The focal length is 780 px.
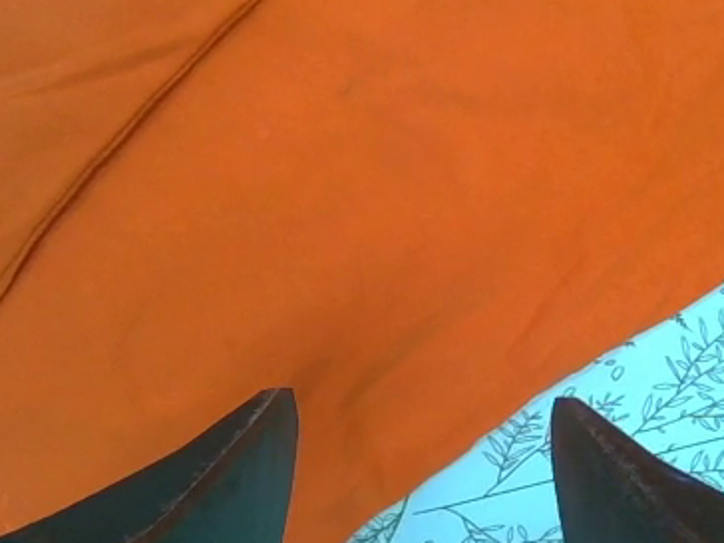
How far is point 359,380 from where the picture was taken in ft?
0.822

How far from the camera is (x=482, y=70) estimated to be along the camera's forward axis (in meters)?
0.235

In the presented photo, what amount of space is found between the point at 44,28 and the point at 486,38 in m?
0.131

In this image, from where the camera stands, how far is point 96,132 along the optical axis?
244 millimetres

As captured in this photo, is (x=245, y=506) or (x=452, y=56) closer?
(x=245, y=506)

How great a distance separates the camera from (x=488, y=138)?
0.237 metres

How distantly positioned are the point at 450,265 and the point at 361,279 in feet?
0.093

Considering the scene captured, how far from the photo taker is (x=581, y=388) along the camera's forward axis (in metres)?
0.247

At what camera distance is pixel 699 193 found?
9.21 inches

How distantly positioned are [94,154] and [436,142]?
104 millimetres

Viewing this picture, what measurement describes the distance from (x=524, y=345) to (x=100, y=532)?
0.592ft

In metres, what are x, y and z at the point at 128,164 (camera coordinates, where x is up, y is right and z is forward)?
(0.032, -0.071, 0.246)

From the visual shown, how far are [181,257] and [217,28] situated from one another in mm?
69

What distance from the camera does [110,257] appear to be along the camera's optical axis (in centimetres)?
25.0

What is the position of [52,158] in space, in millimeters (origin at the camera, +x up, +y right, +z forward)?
(34, -93, 246)

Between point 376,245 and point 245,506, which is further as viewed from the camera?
point 376,245

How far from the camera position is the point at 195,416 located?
25.6 centimetres

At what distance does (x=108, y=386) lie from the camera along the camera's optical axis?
25.5cm

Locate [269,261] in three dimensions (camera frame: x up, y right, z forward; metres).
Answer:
(0.003, -0.028, 0.247)

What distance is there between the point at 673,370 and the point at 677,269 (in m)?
0.033

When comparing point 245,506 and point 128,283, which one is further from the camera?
point 128,283
